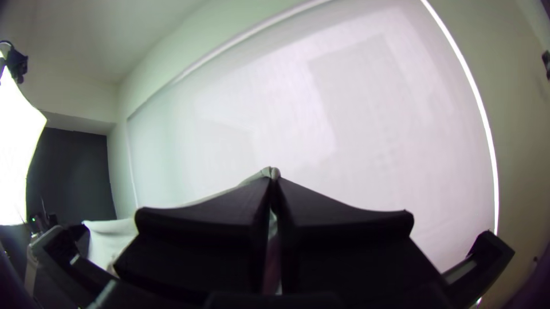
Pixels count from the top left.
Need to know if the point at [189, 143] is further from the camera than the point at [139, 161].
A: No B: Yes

A

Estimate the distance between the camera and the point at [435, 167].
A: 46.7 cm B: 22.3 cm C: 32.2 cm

A

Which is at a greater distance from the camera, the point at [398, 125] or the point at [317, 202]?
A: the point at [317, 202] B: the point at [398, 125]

B

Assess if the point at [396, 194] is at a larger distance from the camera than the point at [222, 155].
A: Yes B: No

B

